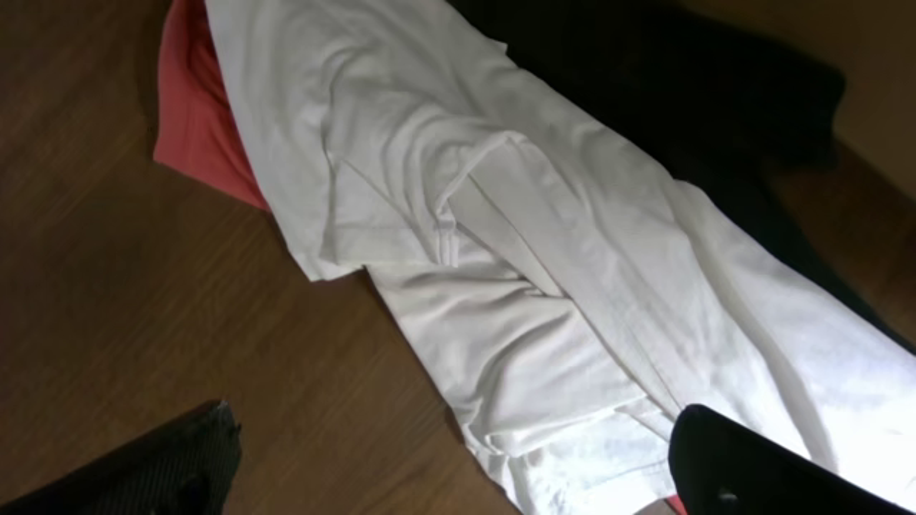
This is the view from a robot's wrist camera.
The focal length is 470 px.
Figure out the distance from the fingertips to the red garment near column 198, row 143.
270 mm
Which way is the white garment near column 596, row 309 from the fingertips, left or right, and how far?
right: 84 mm
how far ahead of the gripper tips is the white garment near column 596, row 309 along its axis
169 mm
